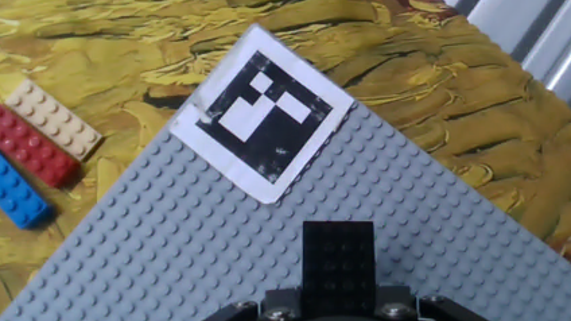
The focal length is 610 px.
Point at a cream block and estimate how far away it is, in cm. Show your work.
Pixel: (51, 116)
Endpoints: (15, 91), (92, 150)
Apparent span = √((92 - 15)² + (150 - 91)²) = 97 px
Real span ≈ 4.8 cm
Distance from the camera = focal length × real span / apparent span = 610 × 4.8 / 97 = 30.2 cm
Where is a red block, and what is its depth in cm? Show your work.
Pixel: (30, 144)
Endpoints: (18, 161), (40, 132)
Apparent span = √((40 - 18)² + (161 - 132)²) = 36 px
Real span ≈ 1.6 cm
Distance from the camera = focal length × real span / apparent span = 610 × 1.6 / 36 = 27.1 cm
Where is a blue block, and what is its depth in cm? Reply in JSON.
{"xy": [3, 182], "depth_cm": 28.5}
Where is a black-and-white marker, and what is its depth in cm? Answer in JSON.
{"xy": [261, 111], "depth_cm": 30.9}
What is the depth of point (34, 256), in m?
0.29
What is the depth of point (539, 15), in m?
0.34
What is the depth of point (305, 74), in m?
0.31
